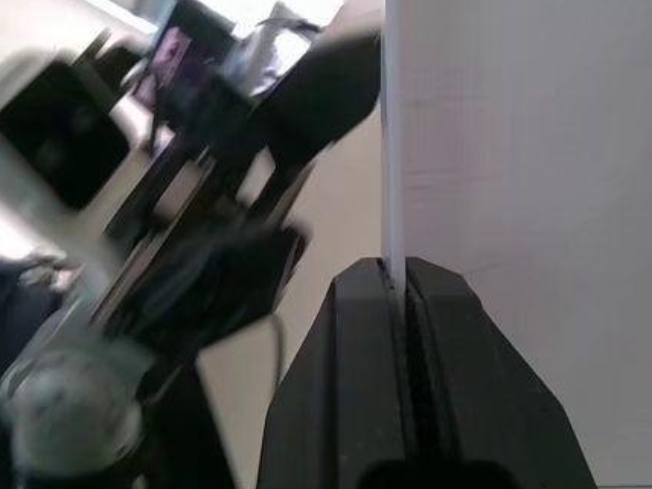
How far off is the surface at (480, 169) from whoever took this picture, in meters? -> 0.115 meters or so.
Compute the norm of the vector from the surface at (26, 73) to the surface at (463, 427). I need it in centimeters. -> approx 18.7 centimeters
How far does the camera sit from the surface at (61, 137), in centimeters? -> About 19.3 centimeters.
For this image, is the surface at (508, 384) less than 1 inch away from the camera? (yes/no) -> No
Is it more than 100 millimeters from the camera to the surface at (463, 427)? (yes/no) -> No
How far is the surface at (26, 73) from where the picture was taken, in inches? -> 7.6 inches, roughly.
